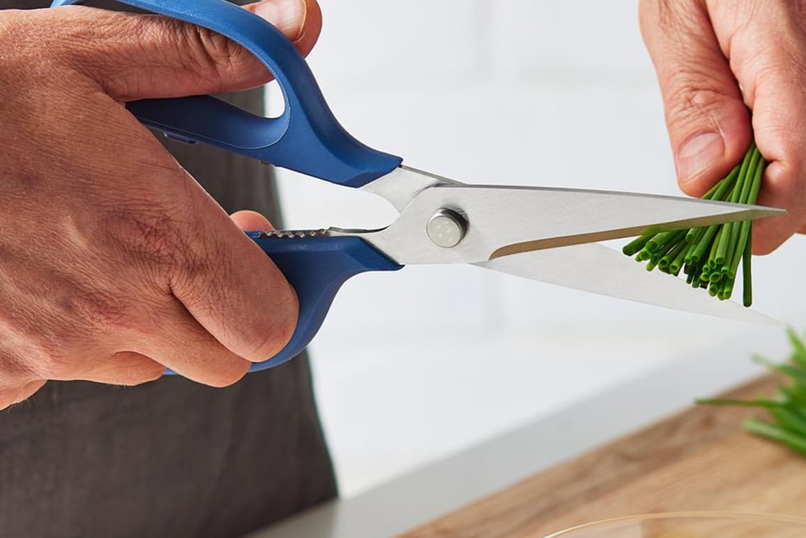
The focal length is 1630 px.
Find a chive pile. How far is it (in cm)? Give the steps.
Location: (708, 241)
Edge pixels: (678, 275), (765, 162)
Size in pixels = sqrt((765 - 678)^2 + (275 - 162)^2) = 143 px
Real size ≈ 3.9 cm
Distance from the camera = focal length * real size / size in pixels = 1630 * 3.9 / 143 = 44.5 cm
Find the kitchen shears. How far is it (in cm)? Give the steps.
Location: (418, 196)
Edge pixels: (51, 4), (768, 318)
Size in pixels = sqrt((768 - 51)^2 + (318 - 4)^2) = 783 px
Real size ≈ 21.9 cm
Distance from the camera = focal length * real size / size in pixels = 1630 * 21.9 / 783 = 45.6 cm
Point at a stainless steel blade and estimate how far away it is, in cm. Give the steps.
Location: (534, 218)
Edge pixels: (332, 230), (782, 211)
Size in pixels = sqrt((782 - 332)^2 + (230 - 211)^2) = 450 px
Real size ≈ 12.5 cm
Distance from the camera = focal length * real size / size in pixels = 1630 * 12.5 / 450 = 45.3 cm
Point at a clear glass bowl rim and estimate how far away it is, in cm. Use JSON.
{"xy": [715, 516], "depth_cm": 46.3}
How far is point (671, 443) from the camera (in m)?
0.64
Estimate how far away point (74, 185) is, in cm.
41.7
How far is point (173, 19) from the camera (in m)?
0.42
